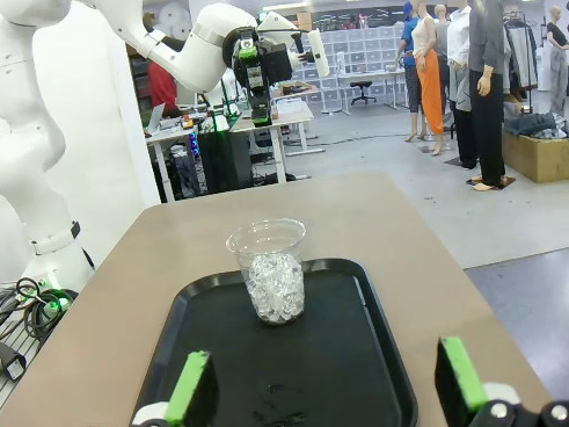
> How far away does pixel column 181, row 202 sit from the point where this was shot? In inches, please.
39.9 inches
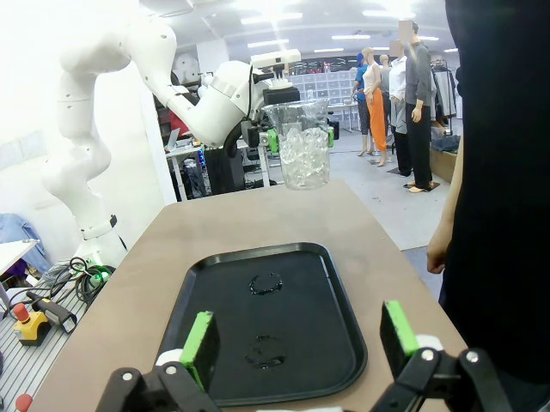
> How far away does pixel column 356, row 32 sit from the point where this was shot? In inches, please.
203.3 inches
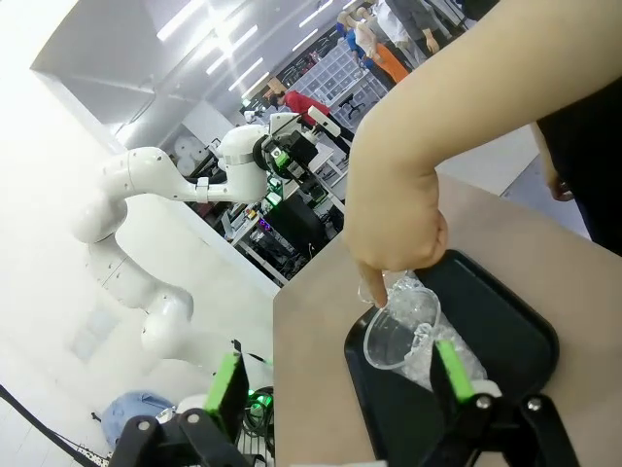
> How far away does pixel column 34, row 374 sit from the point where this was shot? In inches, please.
79.9 inches
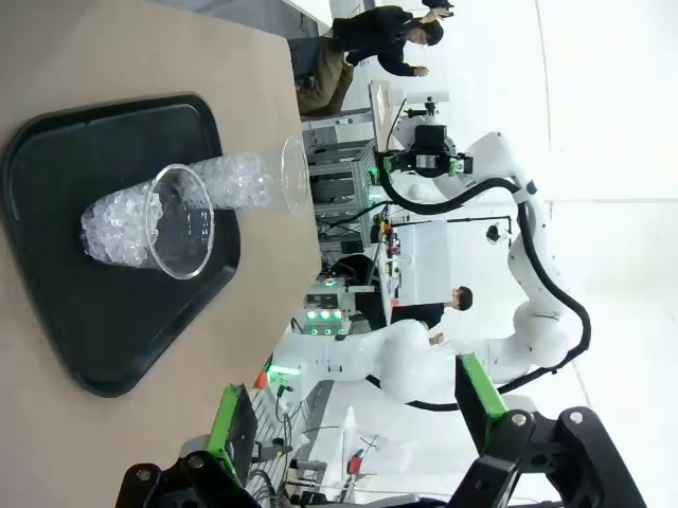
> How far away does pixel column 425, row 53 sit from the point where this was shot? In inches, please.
123.7 inches
